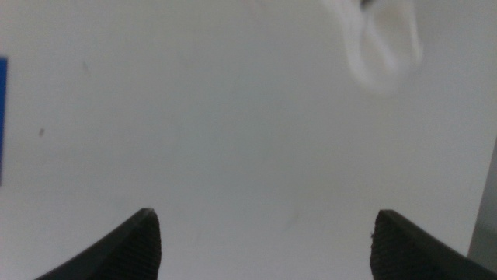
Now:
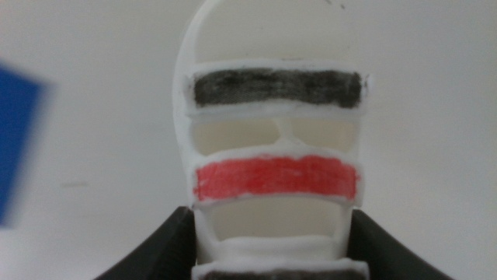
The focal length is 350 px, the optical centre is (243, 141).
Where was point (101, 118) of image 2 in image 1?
[59, 64]
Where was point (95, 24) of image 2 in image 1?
out of view
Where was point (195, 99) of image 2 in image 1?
moved
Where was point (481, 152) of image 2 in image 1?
out of view
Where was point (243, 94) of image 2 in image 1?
out of view
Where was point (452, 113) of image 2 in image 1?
out of view
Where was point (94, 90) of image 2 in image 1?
[47, 45]
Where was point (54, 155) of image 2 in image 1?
[35, 103]
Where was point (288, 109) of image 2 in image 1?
out of view
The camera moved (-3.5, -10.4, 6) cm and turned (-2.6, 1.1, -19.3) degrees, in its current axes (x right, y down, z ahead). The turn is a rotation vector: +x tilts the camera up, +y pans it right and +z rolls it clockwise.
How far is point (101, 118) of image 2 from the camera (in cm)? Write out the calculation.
In image 1: (59, 64)
Lens distortion: small
With the camera's turn undone = (59, 64) rotated by (2.6, -1.1, 19.3) degrees = (87, -13)
Disparity in y = -13 − 118 = -131 px
Pixels from centre = -13 − 141 = -154 px
Depth = (focal length × move down − pixels from centre × move ahead) ÷ disparity = (350 × (-10.4) − (-154) × 6) ÷ (-131) = (-3640 − (-924)) ÷ (-131) = -2716 ÷ (-131) = 20.7 cm
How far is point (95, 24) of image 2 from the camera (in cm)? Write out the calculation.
In image 1: out of view, so can't triangulate
Depth ≈ 20.1 cm
